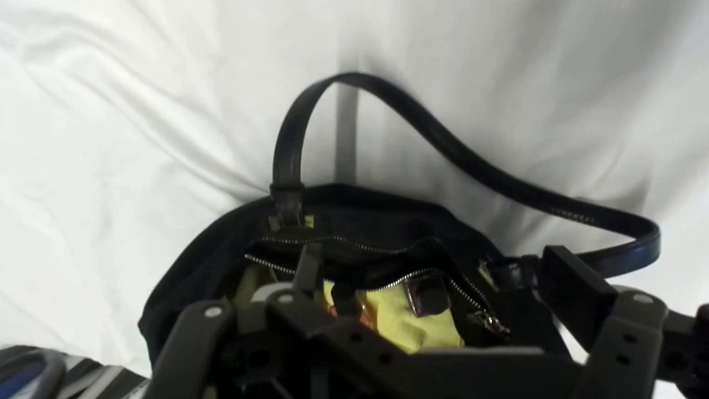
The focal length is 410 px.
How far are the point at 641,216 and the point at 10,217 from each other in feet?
1.895

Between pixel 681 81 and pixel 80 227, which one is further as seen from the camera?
pixel 80 227

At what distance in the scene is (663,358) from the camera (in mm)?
115

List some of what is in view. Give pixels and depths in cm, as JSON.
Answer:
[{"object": "dark red bottle", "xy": [425, 293], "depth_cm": 29.2}, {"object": "long strap", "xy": [470, 159], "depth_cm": 28.8}]

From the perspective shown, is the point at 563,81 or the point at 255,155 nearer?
the point at 563,81

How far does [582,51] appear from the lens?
0.811 feet

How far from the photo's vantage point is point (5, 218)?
1.412 feet

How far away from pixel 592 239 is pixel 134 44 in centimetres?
37.4

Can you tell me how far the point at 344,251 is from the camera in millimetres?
274

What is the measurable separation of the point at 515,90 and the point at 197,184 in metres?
0.266

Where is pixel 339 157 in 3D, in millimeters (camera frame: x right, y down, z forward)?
(-13, -35, 317)

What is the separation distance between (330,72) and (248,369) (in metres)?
0.222

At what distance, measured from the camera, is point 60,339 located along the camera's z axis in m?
0.507

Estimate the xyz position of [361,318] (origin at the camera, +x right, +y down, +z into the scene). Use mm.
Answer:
(3, 90, 313)

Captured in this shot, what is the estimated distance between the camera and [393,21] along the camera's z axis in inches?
10.37

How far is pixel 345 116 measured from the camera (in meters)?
0.300

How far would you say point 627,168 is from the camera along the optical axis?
0.274 m

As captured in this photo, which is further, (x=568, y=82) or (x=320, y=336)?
(x=568, y=82)
